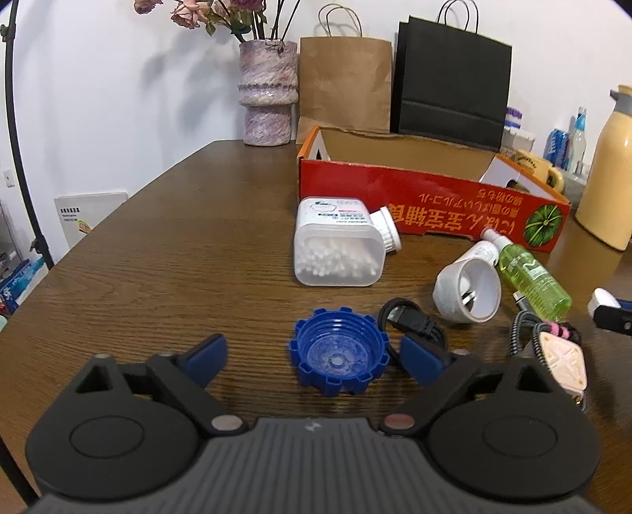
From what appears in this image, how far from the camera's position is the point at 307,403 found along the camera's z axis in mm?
144

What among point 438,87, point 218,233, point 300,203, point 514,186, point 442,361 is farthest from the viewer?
point 438,87

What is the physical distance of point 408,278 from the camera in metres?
0.24

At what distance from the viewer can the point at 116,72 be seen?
574 millimetres

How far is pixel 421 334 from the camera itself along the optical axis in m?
0.18

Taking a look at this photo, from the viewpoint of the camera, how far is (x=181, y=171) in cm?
45.7

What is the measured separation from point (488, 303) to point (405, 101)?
0.50m

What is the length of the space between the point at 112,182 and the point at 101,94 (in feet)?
0.98

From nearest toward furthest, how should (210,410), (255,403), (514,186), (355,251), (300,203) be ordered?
(210,410) < (255,403) < (355,251) < (300,203) < (514,186)

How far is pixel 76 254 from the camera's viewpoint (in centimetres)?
24.6

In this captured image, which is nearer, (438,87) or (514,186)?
(514,186)

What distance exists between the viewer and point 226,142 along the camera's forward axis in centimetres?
64.2

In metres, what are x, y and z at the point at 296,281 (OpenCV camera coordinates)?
(-0.014, 0.014, 0.228)

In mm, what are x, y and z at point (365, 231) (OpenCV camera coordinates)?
(37, -23, 211)

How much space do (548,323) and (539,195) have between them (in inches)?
9.73

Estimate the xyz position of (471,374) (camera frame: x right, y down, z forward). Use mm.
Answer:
(49, 35, 78)

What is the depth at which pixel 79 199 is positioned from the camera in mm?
800

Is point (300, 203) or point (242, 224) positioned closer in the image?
point (300, 203)

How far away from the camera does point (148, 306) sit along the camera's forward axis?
0.640ft

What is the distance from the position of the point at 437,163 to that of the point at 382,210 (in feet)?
0.96

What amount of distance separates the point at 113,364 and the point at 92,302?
16.3cm

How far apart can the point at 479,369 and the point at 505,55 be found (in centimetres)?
70.3

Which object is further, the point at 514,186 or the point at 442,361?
the point at 514,186
